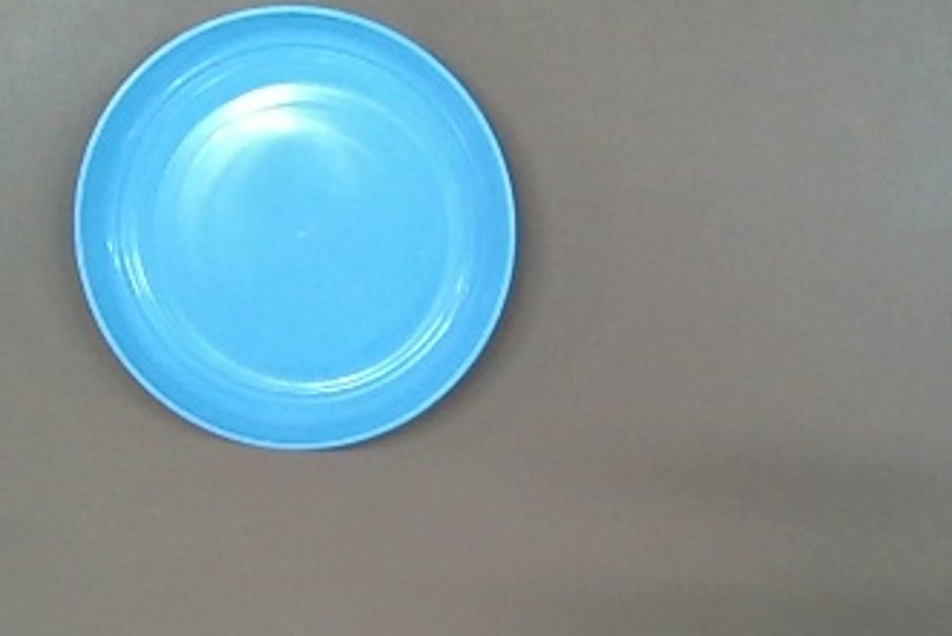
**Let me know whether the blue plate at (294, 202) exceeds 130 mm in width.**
Yes

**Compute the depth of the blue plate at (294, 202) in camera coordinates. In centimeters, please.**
51.7

